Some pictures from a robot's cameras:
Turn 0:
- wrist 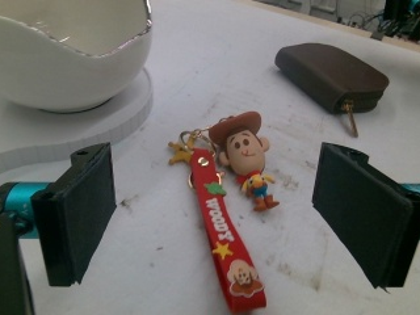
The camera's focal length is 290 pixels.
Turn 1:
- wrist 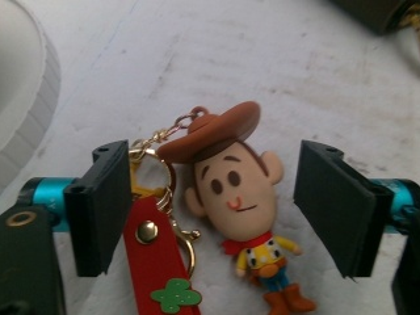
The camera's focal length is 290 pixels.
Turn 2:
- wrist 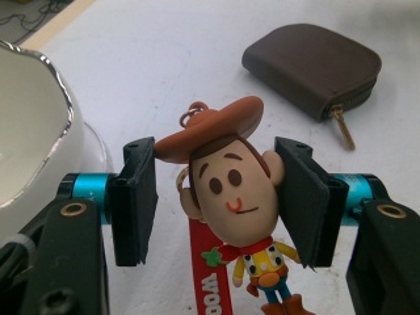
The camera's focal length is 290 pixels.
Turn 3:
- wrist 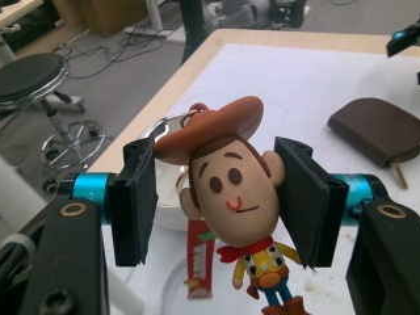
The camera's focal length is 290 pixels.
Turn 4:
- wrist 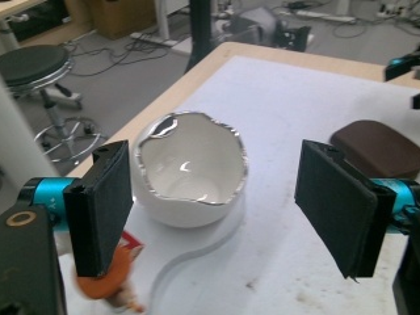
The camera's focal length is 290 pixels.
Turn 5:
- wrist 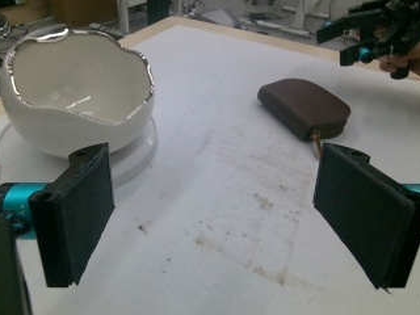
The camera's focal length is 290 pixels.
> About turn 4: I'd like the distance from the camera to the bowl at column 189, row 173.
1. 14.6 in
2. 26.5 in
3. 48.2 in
1. 14.6 in
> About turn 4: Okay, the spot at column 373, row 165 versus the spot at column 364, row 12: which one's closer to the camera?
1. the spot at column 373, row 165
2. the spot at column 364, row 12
1. the spot at column 373, row 165
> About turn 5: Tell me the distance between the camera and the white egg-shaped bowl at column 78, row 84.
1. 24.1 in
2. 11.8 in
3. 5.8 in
2. 11.8 in
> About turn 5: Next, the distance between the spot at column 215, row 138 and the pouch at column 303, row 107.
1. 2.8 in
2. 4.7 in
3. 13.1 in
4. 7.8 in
2. 4.7 in
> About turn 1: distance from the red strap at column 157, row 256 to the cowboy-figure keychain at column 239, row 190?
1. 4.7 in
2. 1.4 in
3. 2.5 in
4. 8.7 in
2. 1.4 in
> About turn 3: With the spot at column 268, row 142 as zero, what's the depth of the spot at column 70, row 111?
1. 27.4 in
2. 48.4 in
2. 48.4 in
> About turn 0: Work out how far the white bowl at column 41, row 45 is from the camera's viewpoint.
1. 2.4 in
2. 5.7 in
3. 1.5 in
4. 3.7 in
2. 5.7 in
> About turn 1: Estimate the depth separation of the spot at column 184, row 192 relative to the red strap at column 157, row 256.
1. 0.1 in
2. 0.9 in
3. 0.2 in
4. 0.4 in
2. 0.9 in
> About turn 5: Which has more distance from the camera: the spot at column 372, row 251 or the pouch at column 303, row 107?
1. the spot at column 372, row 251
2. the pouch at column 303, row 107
2. the pouch at column 303, row 107
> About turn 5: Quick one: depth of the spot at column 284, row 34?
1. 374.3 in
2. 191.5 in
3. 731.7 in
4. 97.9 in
4. 97.9 in
